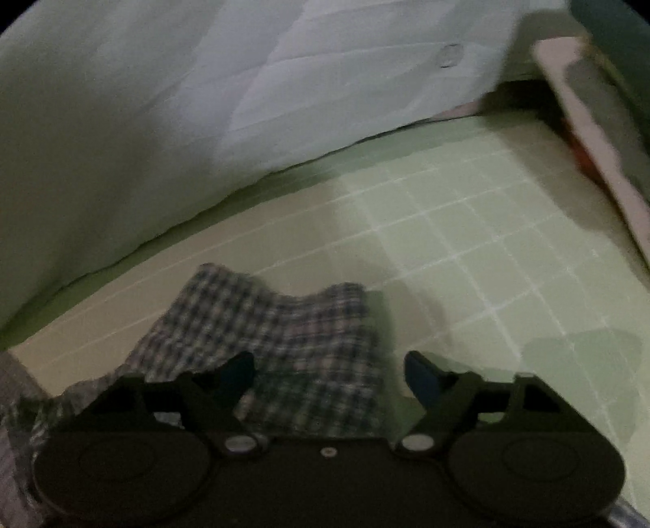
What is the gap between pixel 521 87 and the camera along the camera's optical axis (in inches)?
9.55

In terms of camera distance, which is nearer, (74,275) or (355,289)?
(355,289)

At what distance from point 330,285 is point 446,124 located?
22.2cm

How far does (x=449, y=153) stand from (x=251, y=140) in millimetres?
180

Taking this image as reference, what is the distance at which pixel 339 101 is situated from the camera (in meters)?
0.233

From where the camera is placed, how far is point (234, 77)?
0.625ft

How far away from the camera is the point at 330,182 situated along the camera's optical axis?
0.815ft

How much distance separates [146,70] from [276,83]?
108 mm

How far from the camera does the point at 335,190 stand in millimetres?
241

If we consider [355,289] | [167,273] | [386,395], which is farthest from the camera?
[167,273]

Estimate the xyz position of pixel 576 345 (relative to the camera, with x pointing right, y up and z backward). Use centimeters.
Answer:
(14.4, -3.8, -13.1)

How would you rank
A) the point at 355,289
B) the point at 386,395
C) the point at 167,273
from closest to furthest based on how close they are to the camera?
the point at 386,395, the point at 355,289, the point at 167,273

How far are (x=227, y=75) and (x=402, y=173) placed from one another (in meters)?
0.165

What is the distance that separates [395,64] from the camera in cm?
20.7

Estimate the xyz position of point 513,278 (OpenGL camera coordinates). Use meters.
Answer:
(0.115, 0.001, -0.165)

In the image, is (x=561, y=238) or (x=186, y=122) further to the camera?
(x=186, y=122)

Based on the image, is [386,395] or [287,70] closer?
[386,395]

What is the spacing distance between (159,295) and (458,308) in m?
0.217

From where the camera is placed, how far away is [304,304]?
0.184 m

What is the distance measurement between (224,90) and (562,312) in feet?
0.948

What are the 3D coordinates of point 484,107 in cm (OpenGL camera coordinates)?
(17.2, 19.2, -26.4)

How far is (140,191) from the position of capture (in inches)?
9.65

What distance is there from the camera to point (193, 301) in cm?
18.9
